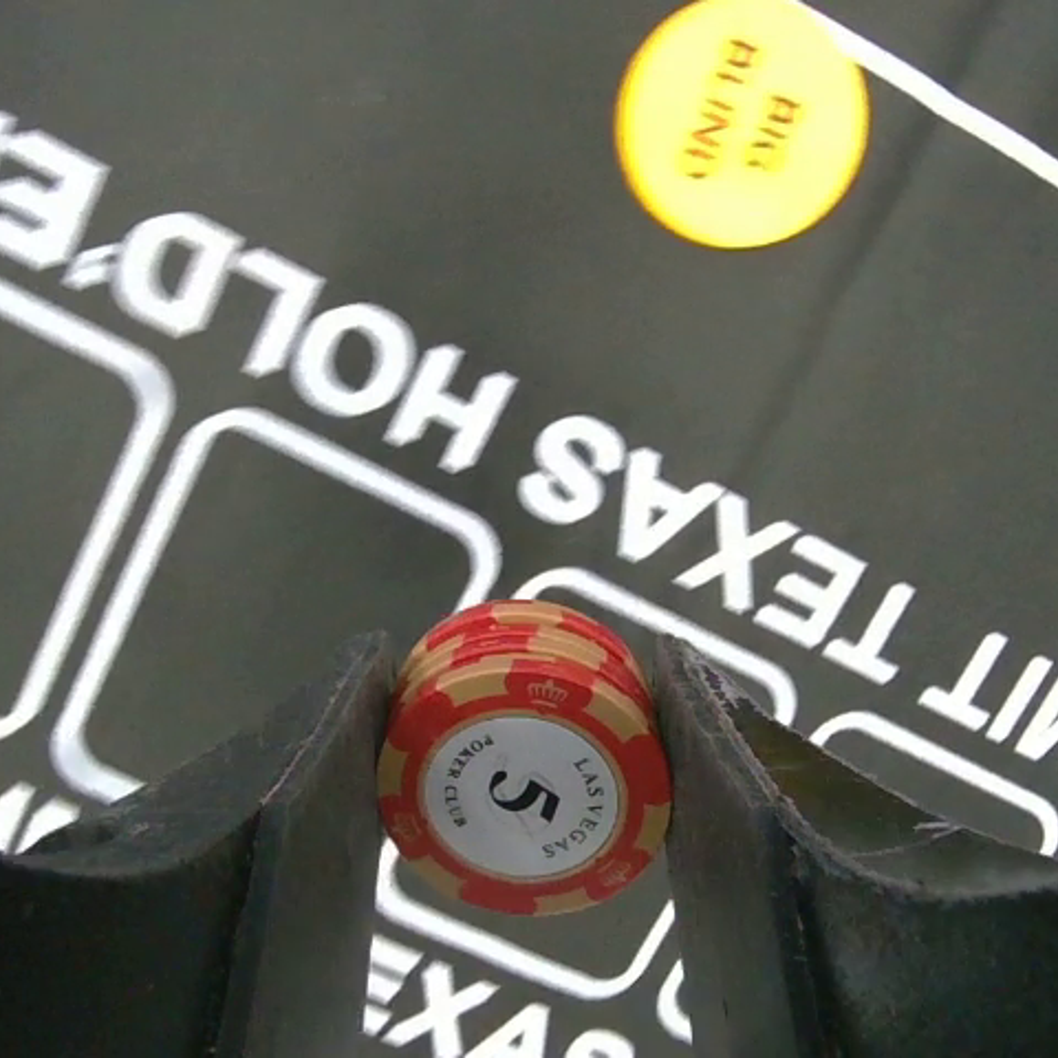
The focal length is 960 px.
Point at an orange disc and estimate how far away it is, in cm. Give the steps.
Pixel: (743, 122)
Edge pixels: (616, 125), (869, 125)
Apparent span = 869 - 616 = 253 px
True span: about 5.3 cm
Depth = focal length * true span / apparent span = 960 * 5.3 / 253 = 20.1 cm
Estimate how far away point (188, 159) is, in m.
0.193
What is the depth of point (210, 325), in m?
0.200
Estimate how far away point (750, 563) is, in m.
0.217
